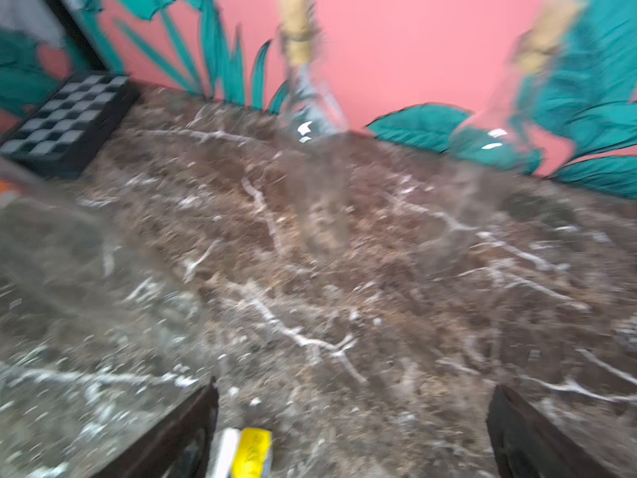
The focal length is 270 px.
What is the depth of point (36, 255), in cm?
38.9
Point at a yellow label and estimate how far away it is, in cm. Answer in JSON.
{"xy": [253, 459], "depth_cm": 25.3}
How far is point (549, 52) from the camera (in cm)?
17.1
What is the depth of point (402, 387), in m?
0.306
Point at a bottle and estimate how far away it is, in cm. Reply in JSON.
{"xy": [313, 128], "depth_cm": 21.8}
